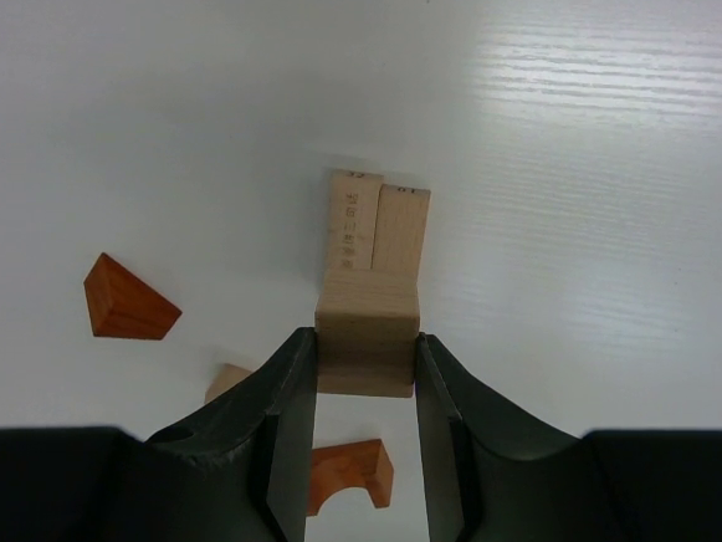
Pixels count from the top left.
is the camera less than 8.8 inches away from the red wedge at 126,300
nope

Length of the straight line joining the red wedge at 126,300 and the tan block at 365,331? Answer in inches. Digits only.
7.8

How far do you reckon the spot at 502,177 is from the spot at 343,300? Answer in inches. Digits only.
5.3

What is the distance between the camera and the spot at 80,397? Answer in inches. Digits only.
13.7

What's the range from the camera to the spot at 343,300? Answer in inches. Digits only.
5.5

